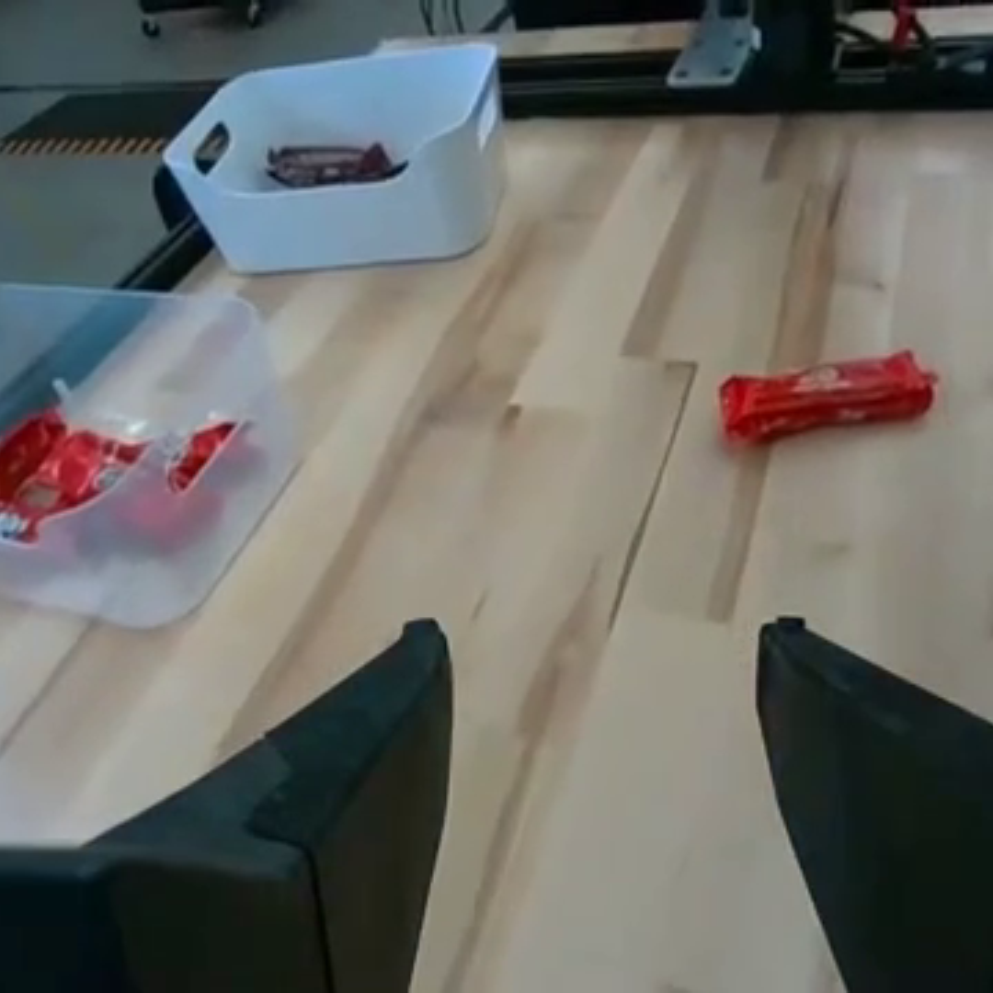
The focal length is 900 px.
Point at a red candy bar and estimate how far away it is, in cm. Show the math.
Pixel: (859, 390)
Endpoints: (721, 413), (934, 381)
Apparent span = sqrt((934 - 721)^2 + (413 - 381)^2) = 215 px
True span: about 9.4 cm
Depth = focal length * true span / apparent span = 900 * 9.4 / 215 = 39.3 cm
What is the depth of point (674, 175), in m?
0.585
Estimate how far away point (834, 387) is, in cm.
39.5
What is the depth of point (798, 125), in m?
0.603
